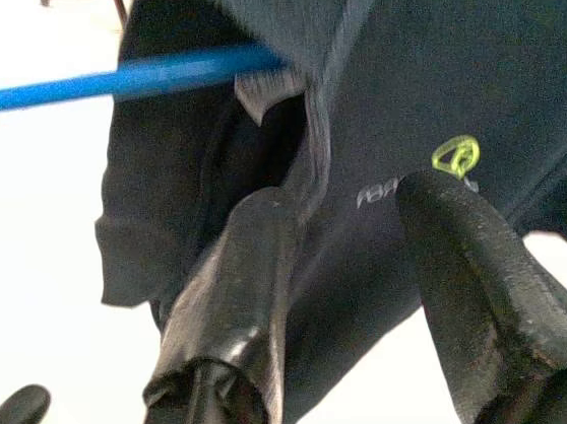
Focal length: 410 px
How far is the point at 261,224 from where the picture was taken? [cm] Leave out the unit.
7
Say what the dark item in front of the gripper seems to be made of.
Fabric
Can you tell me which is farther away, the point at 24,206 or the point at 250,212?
point at 24,206
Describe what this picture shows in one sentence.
Two dark gripper fingers reach toward a dark garment with a zipper pull, hanging on a blue rod against a pale background.
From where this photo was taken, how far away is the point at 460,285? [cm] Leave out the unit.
7
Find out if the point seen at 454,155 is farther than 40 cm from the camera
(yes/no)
No
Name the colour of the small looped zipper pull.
Yellow-green
